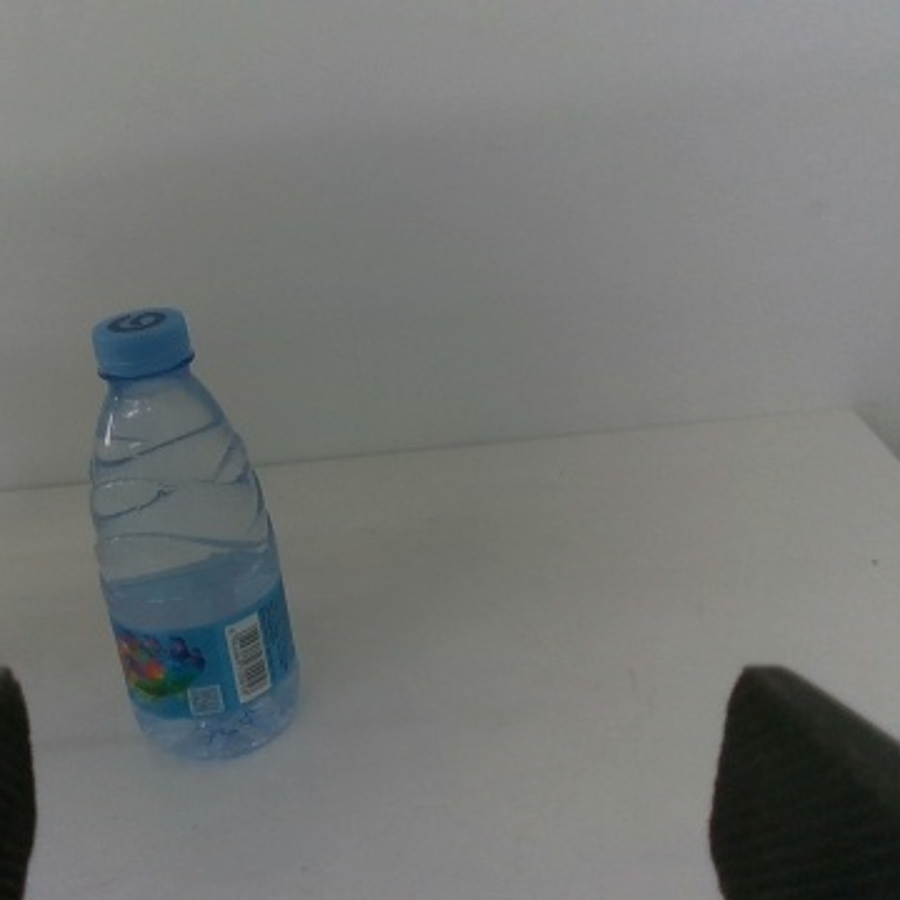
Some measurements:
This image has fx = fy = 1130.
How long is the bottle at 191,566 from one end to the other? Give it in m. A rough figure will do. Digits only. 0.17
open gripper how much for the bottle at 191,566? Give it in m. A rough figure will do. Digits only. 0.06
